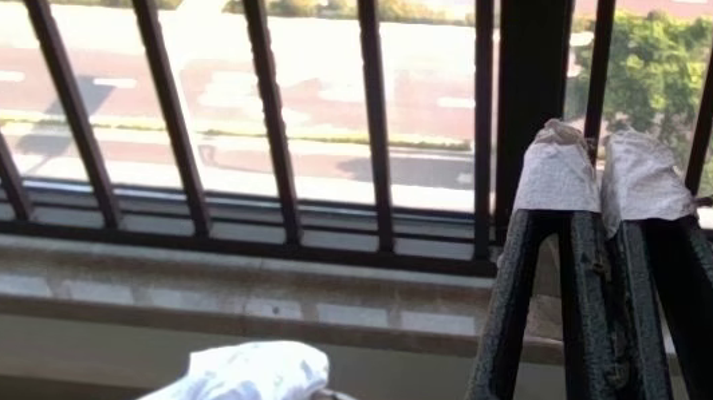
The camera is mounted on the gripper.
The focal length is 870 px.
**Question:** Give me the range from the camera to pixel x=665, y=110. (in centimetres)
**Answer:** 99.1 cm from the camera.

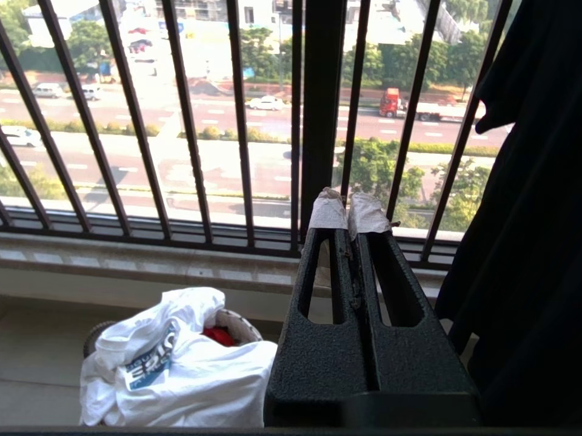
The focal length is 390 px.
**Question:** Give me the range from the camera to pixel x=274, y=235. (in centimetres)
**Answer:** 123.5 cm from the camera.

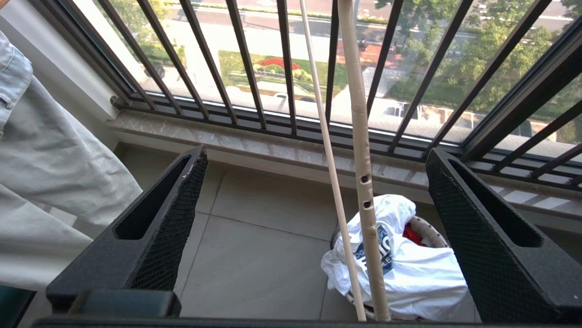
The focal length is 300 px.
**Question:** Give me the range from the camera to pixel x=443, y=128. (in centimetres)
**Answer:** 97.0 cm from the camera.

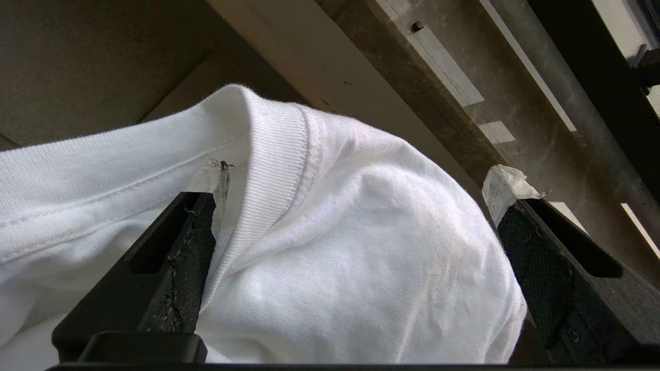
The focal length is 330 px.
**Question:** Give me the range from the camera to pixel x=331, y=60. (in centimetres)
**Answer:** 31.8 cm from the camera.

